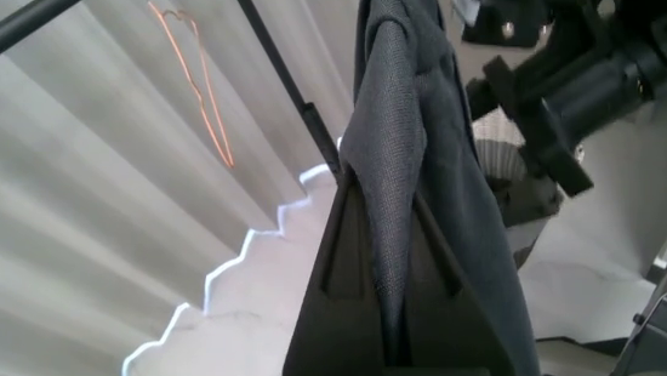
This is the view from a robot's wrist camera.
Question: How far is point [551, 335] from where the picture was taken? Roughly is fine. Tell me briefly.
Answer: 1.04 meters, roughly.

Question: Please report the distance between the lens and point [83, 72]. Roughly is fine. Answer in a sentence.
Answer: I'd say 1.02 meters.

Question: From where the camera stands, is point [184, 170] or point [84, 109] closer? Answer in a sentence.
Answer: Point [84, 109] is nearer the lens.

